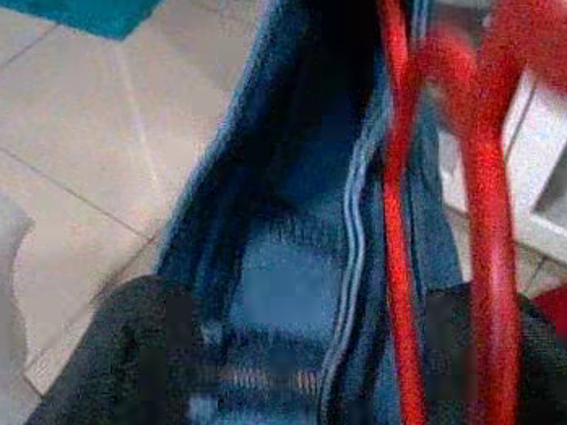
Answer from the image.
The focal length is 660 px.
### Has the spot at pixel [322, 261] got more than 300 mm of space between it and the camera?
Nope.

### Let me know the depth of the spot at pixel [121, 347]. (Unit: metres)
0.075 m from the camera.

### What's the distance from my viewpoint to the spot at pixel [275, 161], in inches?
Looks like 6.3 in.

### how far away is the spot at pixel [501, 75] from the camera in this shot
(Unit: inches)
Estimated at 2.6 in.

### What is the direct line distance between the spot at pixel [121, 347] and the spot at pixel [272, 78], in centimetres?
Best guess: 8.0 cm.

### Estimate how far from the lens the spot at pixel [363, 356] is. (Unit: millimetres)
Depth: 140 mm.

